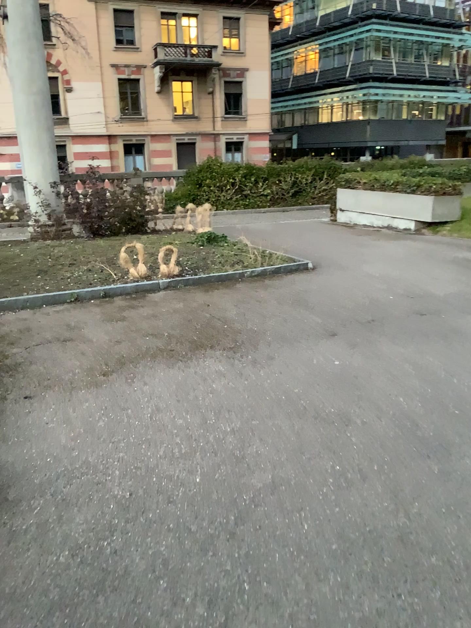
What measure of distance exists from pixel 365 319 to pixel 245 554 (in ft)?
8.59

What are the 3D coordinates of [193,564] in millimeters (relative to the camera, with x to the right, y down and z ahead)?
(-145, 915, 1852)

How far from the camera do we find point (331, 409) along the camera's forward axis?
2.85 metres

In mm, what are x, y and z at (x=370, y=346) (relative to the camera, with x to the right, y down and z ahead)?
(957, 273, 3662)

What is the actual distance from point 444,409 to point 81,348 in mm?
2495

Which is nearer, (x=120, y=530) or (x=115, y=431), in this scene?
(x=120, y=530)

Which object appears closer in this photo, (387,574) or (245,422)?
(387,574)

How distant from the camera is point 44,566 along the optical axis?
1872mm

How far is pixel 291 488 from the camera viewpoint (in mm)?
2230

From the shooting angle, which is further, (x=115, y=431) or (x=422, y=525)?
(x=115, y=431)

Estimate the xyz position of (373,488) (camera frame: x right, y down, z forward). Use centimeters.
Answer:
(59, 77, 221)

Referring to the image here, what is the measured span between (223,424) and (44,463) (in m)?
0.90

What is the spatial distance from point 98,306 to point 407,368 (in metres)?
2.80

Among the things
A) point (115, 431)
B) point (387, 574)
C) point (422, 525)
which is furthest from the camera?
point (115, 431)

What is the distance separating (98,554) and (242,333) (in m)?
2.27

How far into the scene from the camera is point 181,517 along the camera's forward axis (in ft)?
6.84

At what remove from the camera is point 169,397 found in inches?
121

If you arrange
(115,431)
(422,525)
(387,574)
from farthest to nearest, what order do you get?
(115,431) > (422,525) > (387,574)

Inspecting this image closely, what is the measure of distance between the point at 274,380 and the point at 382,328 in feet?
3.85

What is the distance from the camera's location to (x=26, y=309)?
188 inches

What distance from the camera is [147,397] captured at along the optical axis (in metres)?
3.08

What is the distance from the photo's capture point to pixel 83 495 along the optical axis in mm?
2232

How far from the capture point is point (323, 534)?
77.2 inches
